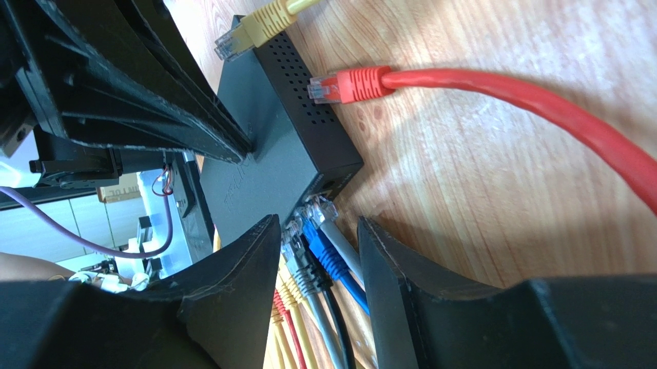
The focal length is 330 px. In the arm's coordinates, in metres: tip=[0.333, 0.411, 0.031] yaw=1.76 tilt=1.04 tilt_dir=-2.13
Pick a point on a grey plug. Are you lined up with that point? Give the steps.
Grey plug: pixel (328, 219)
Where the gripper would land if lowered straight down: (331, 219)
Offset right in the image: about -0.002 m
Offset up in the image: about -0.002 m
Image right, in the arm's axes = (cos(yaw), sin(yaw)) = (cos(1.76), sin(1.76)) = (-0.188, 0.982)
Image up, in the arm's axes = (-sin(yaw), cos(yaw)) = (-0.982, -0.188)
Move = offset right * image right + offset up * image up = -0.002 * (-0.188, 0.982) + (-0.002) * (-0.982, -0.188) = (0.002, -0.002) m
Target = tip + move = (0.333, 0.411) + (0.002, -0.002) = (0.335, 0.409) m
Distance to move = sqrt(0.002^2 + (-0.002)^2) = 0.003 m
Lined up (within 0.02 m)? 0.003 < 0.02, so yes
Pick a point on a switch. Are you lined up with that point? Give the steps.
Switch: pixel (270, 153)
Where the gripper would land if lowered straight down: (331, 219)
Offset right in the image: about -0.033 m
Offset up in the image: about 0.028 m
Image right, in the arm's axes = (cos(yaw), sin(yaw)) = (cos(1.76), sin(1.76)) = (-0.188, 0.982)
Image up, in the arm's axes = (-sin(yaw), cos(yaw)) = (-0.982, -0.188)
Move = offset right * image right + offset up * image up = -0.033 * (-0.188, 0.982) + 0.028 * (-0.982, -0.188) = (-0.021, -0.038) m
Target = tip + move = (0.333, 0.411) + (-0.021, -0.038) = (0.312, 0.373) m
Distance to move = sqrt((-0.021)^2 + (-0.038)^2) = 0.043 m
Lined up (within 0.02 m)? 0.043 >= 0.02, so no
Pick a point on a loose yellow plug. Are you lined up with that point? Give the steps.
Loose yellow plug: pixel (243, 31)
Where the gripper would land if lowered straight down: (331, 219)
Offset right in the image: about -0.035 m
Offset up in the image: about 0.083 m
Image right, in the arm's axes = (cos(yaw), sin(yaw)) = (cos(1.76), sin(1.76)) = (-0.188, 0.982)
Image up, in the arm's axes = (-sin(yaw), cos(yaw)) = (-0.982, -0.188)
Move = offset right * image right + offset up * image up = -0.035 * (-0.188, 0.982) + 0.083 * (-0.982, -0.188) = (-0.075, -0.050) m
Target = tip + move = (0.333, 0.411) + (-0.075, -0.050) = (0.258, 0.361) m
Distance to move = sqrt((-0.075)^2 + (-0.050)^2) = 0.090 m
Lined up (within 0.02 m)? 0.090 >= 0.02, so no
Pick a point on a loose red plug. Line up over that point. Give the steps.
Loose red plug: pixel (340, 84)
Where the gripper would land if lowered straight down: (331, 219)
Offset right in the image: about 0.006 m
Offset up in the image: about 0.059 m
Image right, in the arm's axes = (cos(yaw), sin(yaw)) = (cos(1.76), sin(1.76)) = (-0.188, 0.982)
Image up, in the arm's axes = (-sin(yaw), cos(yaw)) = (-0.982, -0.188)
Move = offset right * image right + offset up * image up = 0.006 * (-0.188, 0.982) + 0.059 * (-0.982, -0.188) = (-0.059, -0.005) m
Target = tip + move = (0.333, 0.411) + (-0.059, -0.005) = (0.274, 0.406) m
Distance to move = sqrt((-0.059)^2 + (-0.005)^2) = 0.059 m
Lined up before the move (within 0.02 m)? 0.059 >= 0.02, so no
